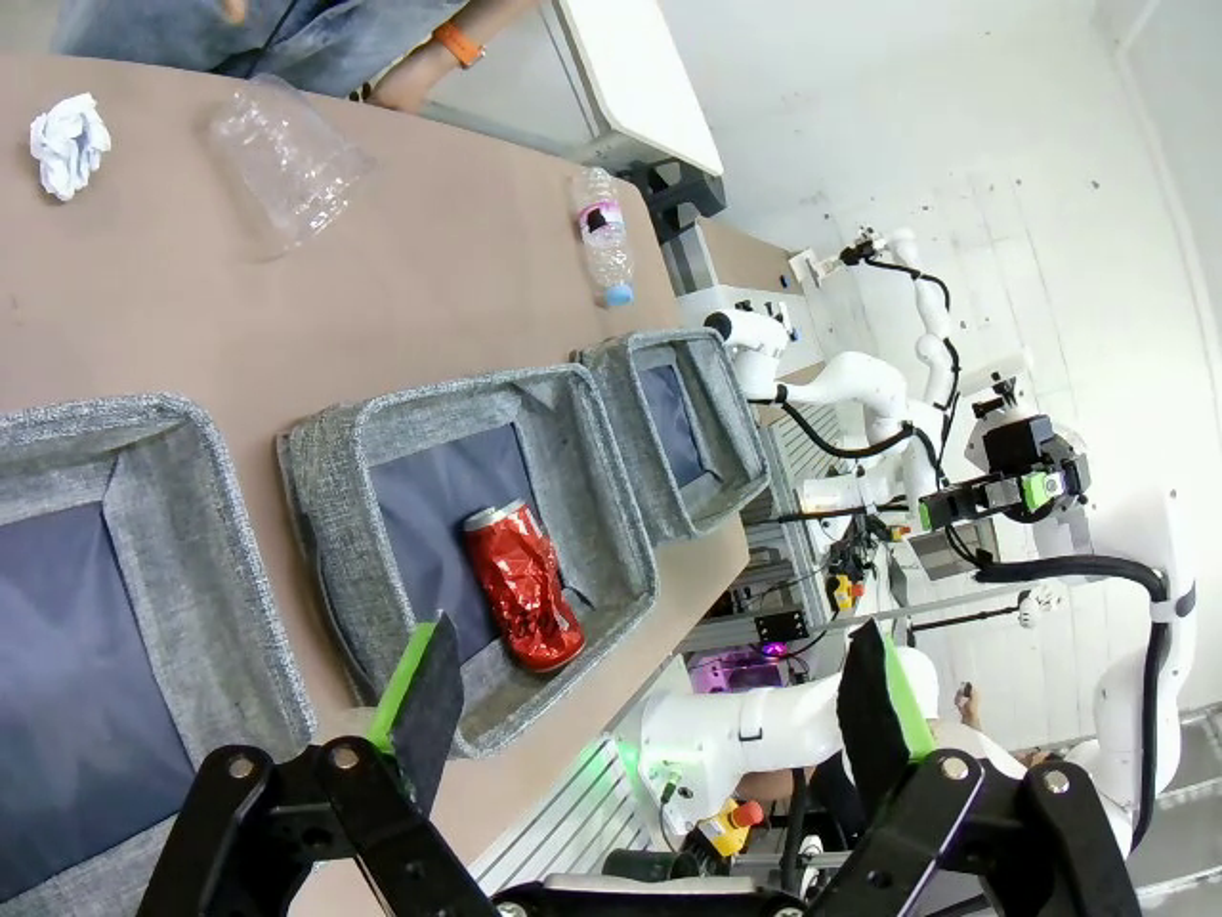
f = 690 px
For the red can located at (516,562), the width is 56 millimeters.
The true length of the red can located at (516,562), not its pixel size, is 130 millimeters.
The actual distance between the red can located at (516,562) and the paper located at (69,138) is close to 414 millimeters.
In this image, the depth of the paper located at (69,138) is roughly 256 millimeters.
